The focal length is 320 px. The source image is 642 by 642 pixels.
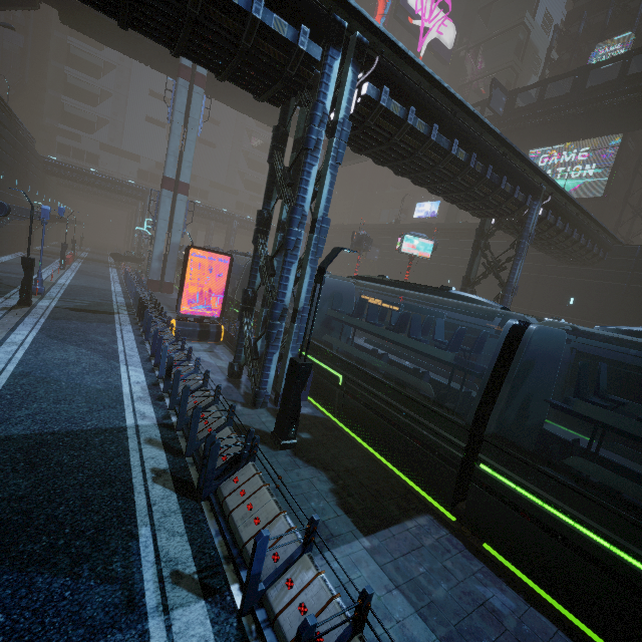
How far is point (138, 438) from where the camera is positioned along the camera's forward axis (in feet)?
25.7

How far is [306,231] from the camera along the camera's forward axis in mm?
36156

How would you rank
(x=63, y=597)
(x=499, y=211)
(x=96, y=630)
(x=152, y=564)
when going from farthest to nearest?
(x=499, y=211) > (x=152, y=564) > (x=63, y=597) > (x=96, y=630)

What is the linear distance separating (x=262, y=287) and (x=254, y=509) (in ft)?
44.0

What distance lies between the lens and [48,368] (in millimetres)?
10383

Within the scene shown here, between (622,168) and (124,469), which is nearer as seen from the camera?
(124,469)

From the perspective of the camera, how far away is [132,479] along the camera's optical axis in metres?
6.49

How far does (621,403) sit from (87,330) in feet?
62.3

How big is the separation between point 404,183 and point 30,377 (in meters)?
66.6

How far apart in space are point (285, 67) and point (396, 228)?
120ft

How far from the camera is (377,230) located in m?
46.7

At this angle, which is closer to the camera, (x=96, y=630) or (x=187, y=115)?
(x=96, y=630)

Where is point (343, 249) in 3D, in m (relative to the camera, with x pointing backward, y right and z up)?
(-8.41, 0.59, 1.88)

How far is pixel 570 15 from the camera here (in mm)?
39094

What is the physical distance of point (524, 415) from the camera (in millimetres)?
7652

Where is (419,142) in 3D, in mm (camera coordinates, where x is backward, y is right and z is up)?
(-12281, 3780, 6812)

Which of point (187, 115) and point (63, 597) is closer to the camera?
point (63, 597)

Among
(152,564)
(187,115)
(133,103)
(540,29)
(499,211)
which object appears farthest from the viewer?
(133,103)

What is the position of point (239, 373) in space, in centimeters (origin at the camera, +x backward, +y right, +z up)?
(-1258, -320, -206)

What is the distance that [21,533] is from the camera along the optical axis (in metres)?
4.93

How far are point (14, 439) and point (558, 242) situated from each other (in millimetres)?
27245

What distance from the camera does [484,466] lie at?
6973mm

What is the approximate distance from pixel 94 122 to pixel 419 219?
7778 cm
